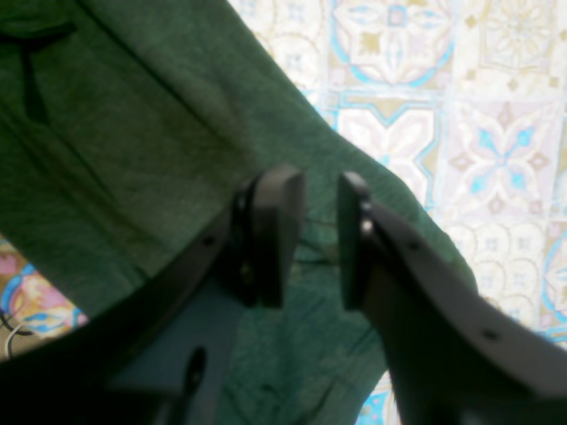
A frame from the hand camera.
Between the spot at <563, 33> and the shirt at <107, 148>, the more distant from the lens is the spot at <563, 33>.
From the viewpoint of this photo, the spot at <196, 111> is 18.7 centimeters away.
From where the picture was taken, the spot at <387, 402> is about 22.7 centimeters away.
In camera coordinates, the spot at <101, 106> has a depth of 18.0 centimeters.
